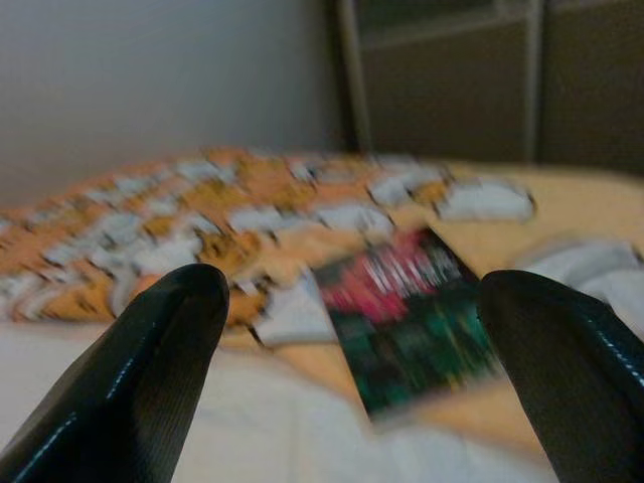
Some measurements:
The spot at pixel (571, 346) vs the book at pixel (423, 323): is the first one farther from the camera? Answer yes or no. no
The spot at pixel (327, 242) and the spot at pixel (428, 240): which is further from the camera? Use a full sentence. Ranking the spot at pixel (327, 242) and the spot at pixel (428, 240) by depth, the farther comes out as the spot at pixel (327, 242).
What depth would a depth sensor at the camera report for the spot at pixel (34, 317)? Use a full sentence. Along the camera's viewing axis, the spot at pixel (34, 317) is 51.7 centimeters out.
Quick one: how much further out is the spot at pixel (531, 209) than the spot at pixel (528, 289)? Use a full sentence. The front-to-back separation from the spot at pixel (528, 289) back to the spot at pixel (531, 209) is 43.9 centimeters.
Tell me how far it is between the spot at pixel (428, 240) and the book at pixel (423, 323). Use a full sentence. The actual distance between the spot at pixel (428, 240) and the book at pixel (423, 323) is close to 11.7 centimeters.
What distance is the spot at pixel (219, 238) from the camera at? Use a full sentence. The distance from the camera to the spot at pixel (219, 238) is 57.3 centimeters.
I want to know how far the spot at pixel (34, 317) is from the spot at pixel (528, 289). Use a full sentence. Measured point to point, the spot at pixel (34, 317) and the spot at pixel (528, 289) are 60.3 centimeters apart.
